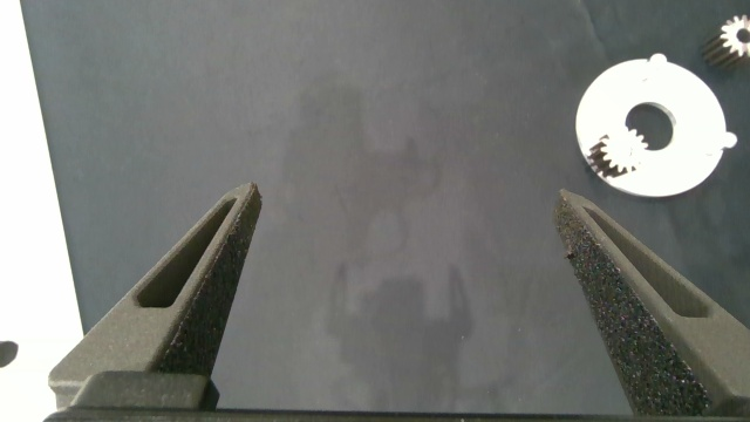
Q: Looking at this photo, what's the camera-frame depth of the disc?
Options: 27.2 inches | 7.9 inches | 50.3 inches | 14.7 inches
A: 14.7 inches
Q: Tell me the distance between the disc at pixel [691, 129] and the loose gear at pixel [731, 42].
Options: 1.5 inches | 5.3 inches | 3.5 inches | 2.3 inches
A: 3.5 inches
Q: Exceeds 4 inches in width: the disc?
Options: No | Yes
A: Yes
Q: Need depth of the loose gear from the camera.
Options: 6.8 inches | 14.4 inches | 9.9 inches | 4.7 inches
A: 14.4 inches
